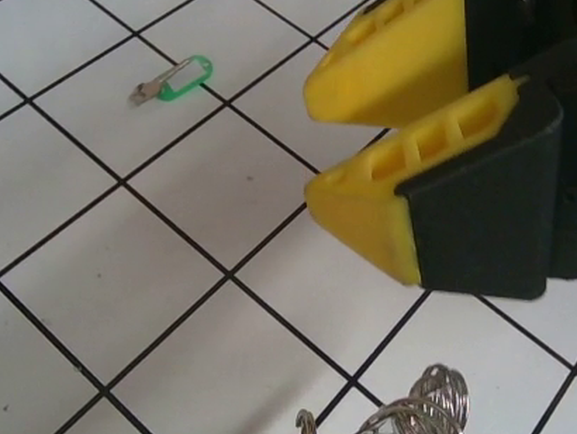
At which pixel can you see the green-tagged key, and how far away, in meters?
(176, 79), 0.428 meters

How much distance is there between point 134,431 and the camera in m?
0.295

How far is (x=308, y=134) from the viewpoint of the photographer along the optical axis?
41.4 cm

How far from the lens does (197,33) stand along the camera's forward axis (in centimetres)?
45.9

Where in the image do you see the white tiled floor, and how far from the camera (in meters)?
[68,293], 0.335 meters

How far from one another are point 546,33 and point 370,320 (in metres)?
0.212

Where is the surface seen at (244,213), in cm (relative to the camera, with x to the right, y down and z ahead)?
(-2.9, -0.2, 37.4)

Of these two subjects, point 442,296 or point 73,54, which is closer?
point 442,296

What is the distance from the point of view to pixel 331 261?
0.360 m

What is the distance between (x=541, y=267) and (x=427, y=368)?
19.2 centimetres

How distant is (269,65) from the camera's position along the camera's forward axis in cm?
44.7

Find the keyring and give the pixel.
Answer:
(418, 422)

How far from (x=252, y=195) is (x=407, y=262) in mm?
247

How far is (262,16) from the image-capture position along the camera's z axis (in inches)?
18.74

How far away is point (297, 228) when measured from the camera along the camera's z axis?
371 mm

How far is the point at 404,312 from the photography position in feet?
1.133

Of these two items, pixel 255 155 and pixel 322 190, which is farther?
pixel 255 155

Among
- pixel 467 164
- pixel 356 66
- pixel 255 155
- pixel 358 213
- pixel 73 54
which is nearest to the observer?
pixel 467 164

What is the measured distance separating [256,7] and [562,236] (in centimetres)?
39.4

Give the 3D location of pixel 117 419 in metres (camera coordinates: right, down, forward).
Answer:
(-0.094, 0.111, 0.298)
